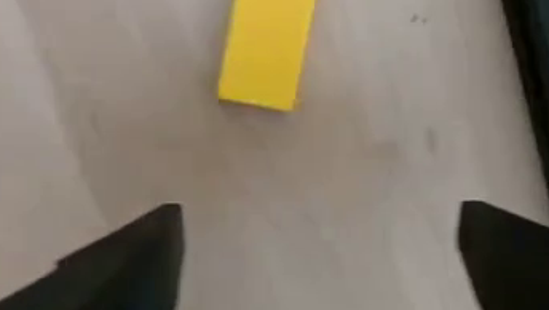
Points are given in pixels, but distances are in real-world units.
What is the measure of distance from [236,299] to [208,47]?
9.4 cm

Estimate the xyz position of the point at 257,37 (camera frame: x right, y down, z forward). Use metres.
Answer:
(-0.005, -0.038, 0.164)

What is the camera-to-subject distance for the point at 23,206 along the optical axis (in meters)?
0.180

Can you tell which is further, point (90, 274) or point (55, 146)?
point (55, 146)

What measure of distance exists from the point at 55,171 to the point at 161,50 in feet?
0.185

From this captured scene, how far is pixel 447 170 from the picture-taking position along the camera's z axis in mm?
195

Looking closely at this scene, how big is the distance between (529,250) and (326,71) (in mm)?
110

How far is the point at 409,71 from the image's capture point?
0.186 meters

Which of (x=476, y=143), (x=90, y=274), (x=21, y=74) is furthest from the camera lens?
(x=476, y=143)

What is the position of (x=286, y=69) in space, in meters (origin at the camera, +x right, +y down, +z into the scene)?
(0.004, -0.028, 0.167)

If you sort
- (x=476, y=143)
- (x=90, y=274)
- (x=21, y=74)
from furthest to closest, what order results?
(x=476, y=143) → (x=21, y=74) → (x=90, y=274)

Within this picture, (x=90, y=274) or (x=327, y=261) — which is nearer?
(x=90, y=274)

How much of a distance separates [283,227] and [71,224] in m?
0.076

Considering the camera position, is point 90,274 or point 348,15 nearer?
point 90,274

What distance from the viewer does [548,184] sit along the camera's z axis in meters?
0.199

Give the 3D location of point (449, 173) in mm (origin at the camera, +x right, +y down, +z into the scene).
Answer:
(66, 7, 196)

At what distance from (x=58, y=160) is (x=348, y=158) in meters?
0.103

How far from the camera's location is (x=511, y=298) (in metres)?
0.084

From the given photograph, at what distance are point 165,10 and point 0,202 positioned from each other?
88 millimetres

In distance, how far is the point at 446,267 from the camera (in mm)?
203

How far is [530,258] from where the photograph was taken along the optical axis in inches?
3.29

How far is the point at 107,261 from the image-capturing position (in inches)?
2.99

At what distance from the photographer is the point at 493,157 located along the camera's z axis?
196 millimetres
